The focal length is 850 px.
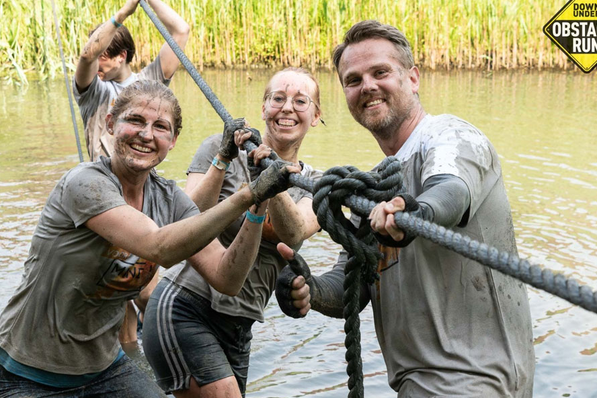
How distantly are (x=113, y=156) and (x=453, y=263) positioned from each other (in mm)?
1221

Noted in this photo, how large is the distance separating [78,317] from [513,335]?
1.35 meters

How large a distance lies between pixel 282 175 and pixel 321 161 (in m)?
6.29

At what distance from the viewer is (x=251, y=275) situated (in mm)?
3368

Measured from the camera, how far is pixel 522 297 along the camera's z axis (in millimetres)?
2427

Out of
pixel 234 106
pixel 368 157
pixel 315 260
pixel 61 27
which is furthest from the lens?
pixel 61 27

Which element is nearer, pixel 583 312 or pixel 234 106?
pixel 583 312

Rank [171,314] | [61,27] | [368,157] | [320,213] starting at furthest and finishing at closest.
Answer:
1. [61,27]
2. [368,157]
3. [171,314]
4. [320,213]

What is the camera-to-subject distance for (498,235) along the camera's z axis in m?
2.39

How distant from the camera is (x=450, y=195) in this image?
2.14 m

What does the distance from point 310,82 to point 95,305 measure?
4.65 ft

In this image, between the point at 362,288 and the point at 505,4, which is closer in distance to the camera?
the point at 362,288

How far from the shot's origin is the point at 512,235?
246 cm

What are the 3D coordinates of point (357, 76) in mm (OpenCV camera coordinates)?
(185, -387, 2697)

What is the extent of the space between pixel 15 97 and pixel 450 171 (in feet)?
38.2

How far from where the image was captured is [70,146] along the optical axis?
32.2 ft

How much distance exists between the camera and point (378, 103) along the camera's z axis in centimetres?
260

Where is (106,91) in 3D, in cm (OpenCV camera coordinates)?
(-108, -60, 478)

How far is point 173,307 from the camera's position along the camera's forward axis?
3340 millimetres

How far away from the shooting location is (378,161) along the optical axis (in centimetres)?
862

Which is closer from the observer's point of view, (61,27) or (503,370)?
(503,370)

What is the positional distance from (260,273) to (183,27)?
231cm

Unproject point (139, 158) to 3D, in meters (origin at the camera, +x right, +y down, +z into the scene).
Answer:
(-0.52, -0.13, 2.80)
